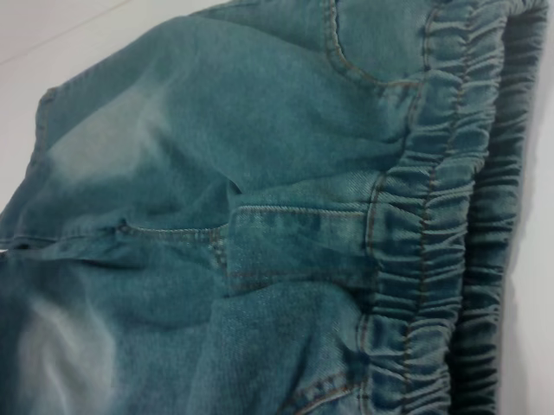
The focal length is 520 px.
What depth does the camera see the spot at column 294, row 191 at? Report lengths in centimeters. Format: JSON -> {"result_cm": 27.0}
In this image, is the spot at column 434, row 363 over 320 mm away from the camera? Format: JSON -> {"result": false}
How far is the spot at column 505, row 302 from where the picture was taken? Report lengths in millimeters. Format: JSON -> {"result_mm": 221}
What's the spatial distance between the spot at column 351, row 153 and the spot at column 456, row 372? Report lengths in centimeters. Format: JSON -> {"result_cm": 11.4}
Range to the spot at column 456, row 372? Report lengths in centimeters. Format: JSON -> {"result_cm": 21.7}
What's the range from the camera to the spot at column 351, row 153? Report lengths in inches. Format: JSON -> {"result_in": 10.5}
